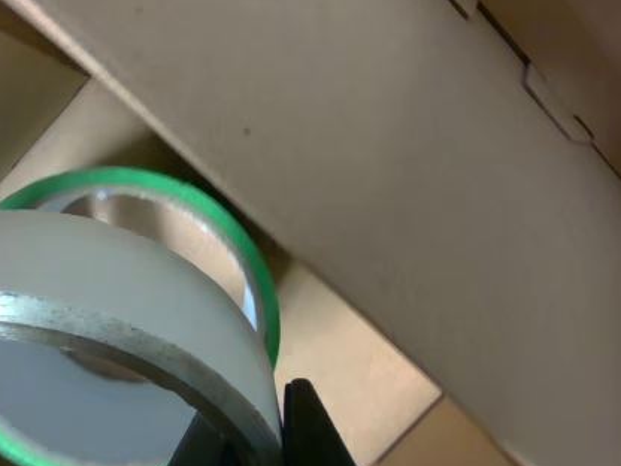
From the lens, the surface at [594, 172] is about 0.184 m away.
Seen from the camera, the surface at [485, 47] lies at a depth of 0.166 m.
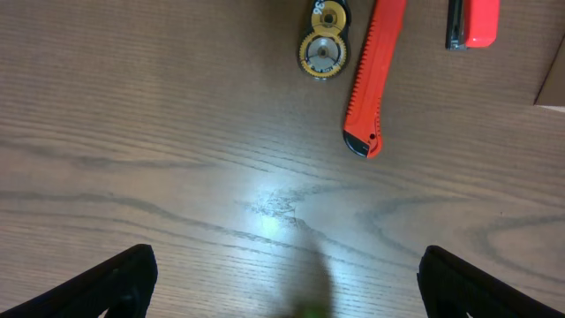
From the lens, the surface at [86, 214] is about 0.308 m away.
Seen from the camera, the surface at [480, 144] lies at a depth of 0.266 m.
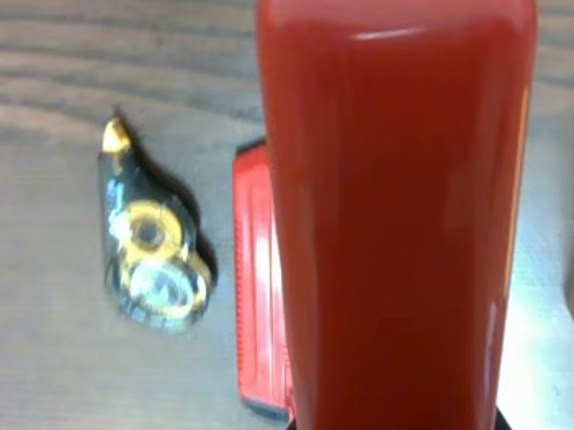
From the lens, the surface at [118, 339] is about 0.290 m away.
Seen from the camera, the surface at [213, 241] lies at a depth of 0.255 m.
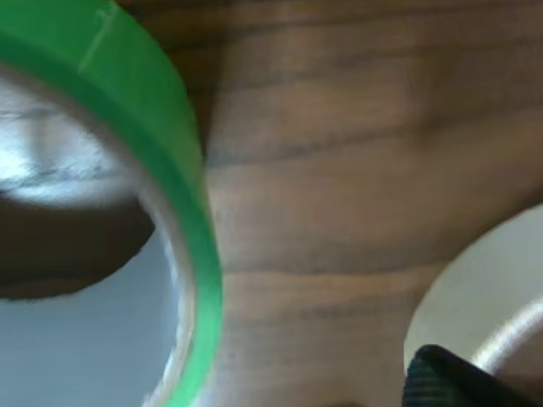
From the lens, the surface at [180, 112] is about 0.100 m away.
Seen from the camera, the surface at [433, 263] lies at a depth of 0.152 m.
